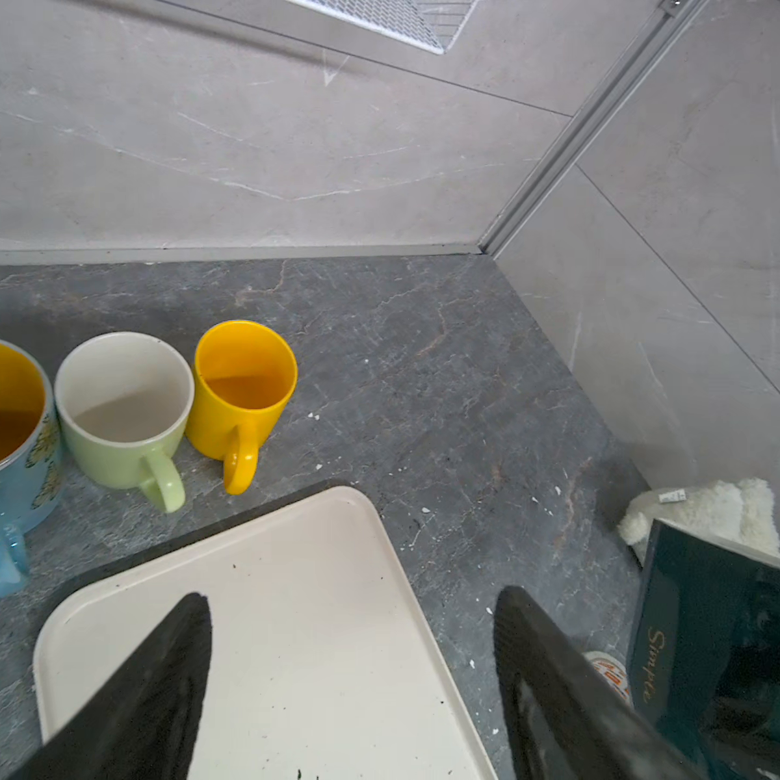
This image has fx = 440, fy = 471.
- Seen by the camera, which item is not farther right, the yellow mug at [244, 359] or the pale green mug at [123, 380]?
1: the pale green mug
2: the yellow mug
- 1
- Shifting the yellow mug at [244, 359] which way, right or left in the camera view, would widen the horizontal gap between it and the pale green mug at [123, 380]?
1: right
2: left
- 1
